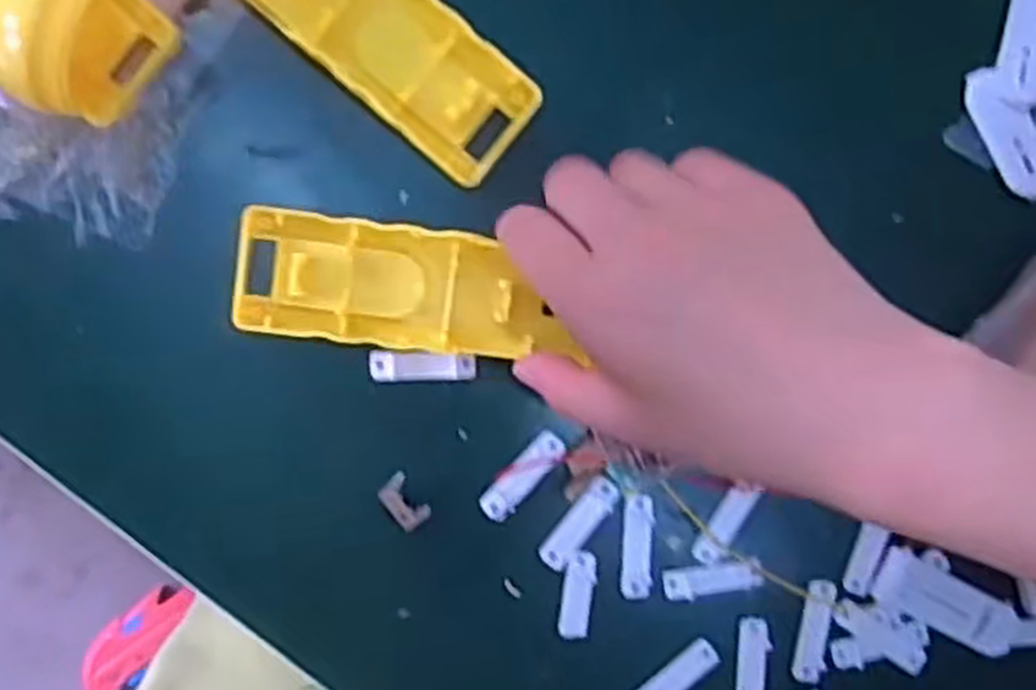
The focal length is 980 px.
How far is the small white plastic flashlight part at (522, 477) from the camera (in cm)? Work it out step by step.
Edge pixels: (562, 438), (485, 516)
Physical size: about 4.0 cm
Apparent size = sqrt((562 - 485)^2 + (516 - 438)^2) = 110 px
Depth = focal length * physical size / apparent size = 980 * 4.0 / 110 = 35.6 cm
